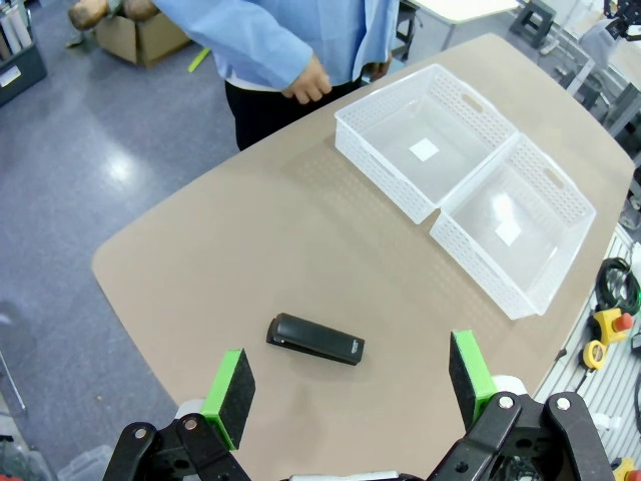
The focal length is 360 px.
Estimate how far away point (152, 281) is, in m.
0.462
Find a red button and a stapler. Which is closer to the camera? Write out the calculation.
Red button: at (609, 323), depth ≈ 62.4 cm
Stapler: at (315, 339), depth ≈ 41.3 cm
Comparison: 41.3 < 62.4
Closer: stapler
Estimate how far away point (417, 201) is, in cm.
51.6
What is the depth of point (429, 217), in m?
0.565
